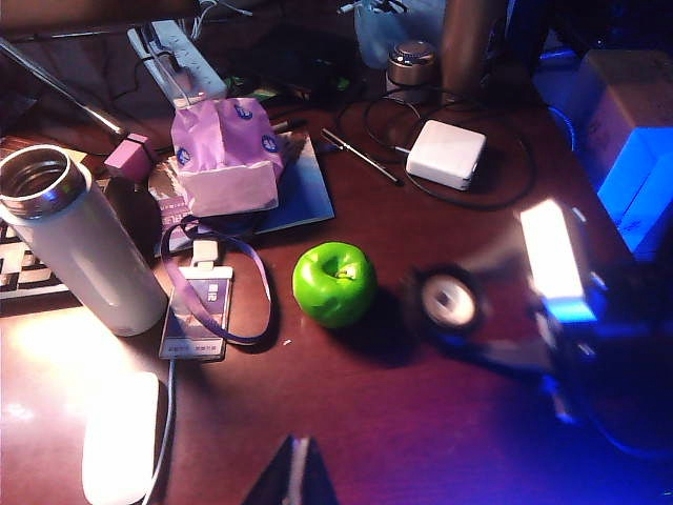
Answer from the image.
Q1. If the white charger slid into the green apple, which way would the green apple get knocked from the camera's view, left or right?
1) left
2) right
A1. 1)

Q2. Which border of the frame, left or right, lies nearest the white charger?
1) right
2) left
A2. 1)

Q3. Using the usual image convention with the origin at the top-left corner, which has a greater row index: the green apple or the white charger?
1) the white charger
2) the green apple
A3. 2)

